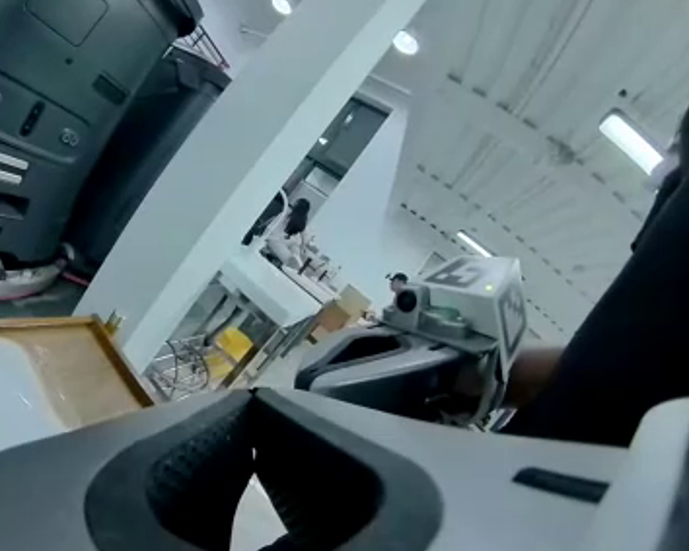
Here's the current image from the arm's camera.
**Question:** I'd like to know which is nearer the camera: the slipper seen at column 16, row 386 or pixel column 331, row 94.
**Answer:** the slipper seen at column 16, row 386

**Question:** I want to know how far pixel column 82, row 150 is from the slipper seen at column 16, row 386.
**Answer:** around 665 millimeters

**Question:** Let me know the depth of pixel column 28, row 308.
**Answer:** around 545 millimeters

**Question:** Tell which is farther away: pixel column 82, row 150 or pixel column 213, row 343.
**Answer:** pixel column 213, row 343

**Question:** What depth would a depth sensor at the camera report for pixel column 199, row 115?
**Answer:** around 883 millimeters

